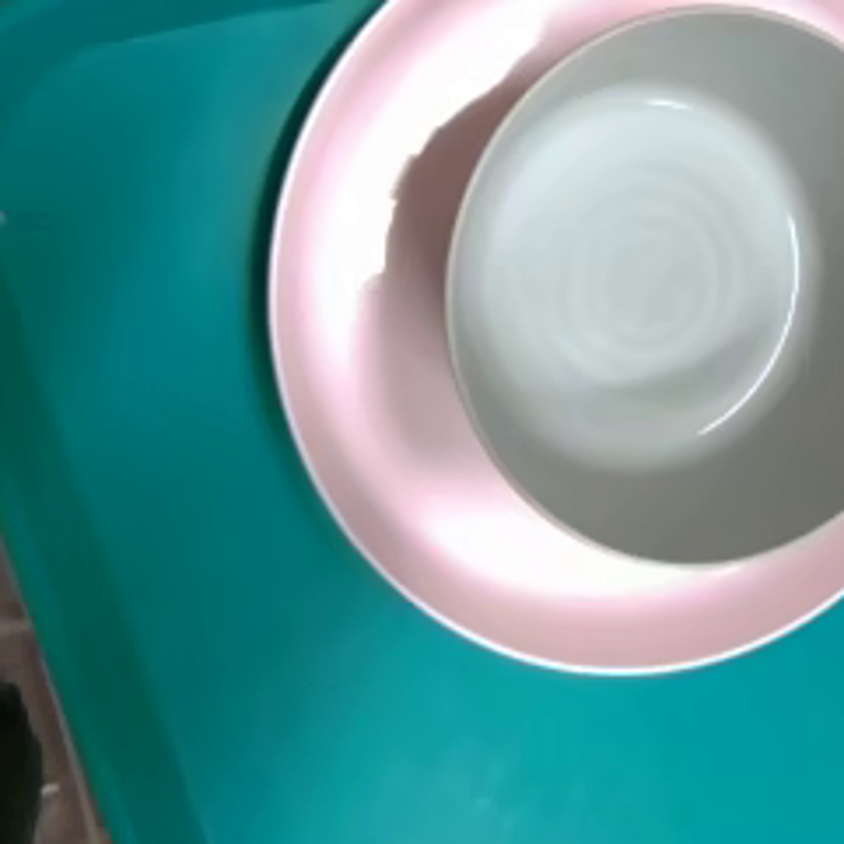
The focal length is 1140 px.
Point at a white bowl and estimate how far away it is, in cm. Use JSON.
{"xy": [702, 253], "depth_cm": 29.4}
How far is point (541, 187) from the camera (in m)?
0.278
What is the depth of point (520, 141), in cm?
26.8
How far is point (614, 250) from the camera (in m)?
0.286
